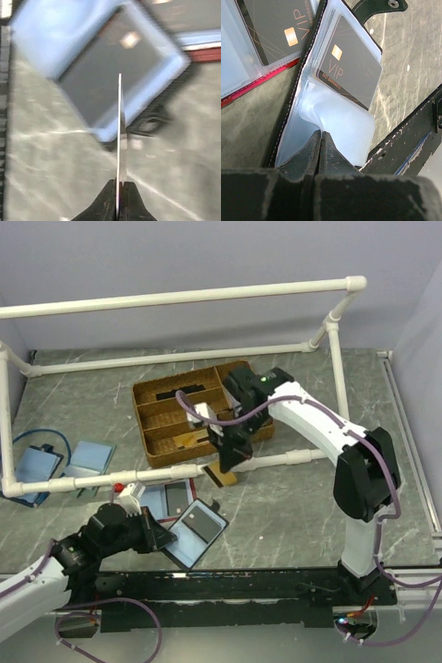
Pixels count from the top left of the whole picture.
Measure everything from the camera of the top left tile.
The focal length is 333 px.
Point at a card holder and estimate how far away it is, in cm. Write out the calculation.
Location: (56, 26)
Edges: (52, 81), (140, 1)
Size in pixels = sqrt((140 - 52)^2 + (81 - 1)^2) = 119 px
True size: about 9.9 cm
Depth = focal length * true size / size in pixels = 333 * 9.9 / 119 = 27.7 cm
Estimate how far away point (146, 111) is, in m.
0.262
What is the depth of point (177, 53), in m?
0.241
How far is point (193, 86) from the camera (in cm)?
25.4
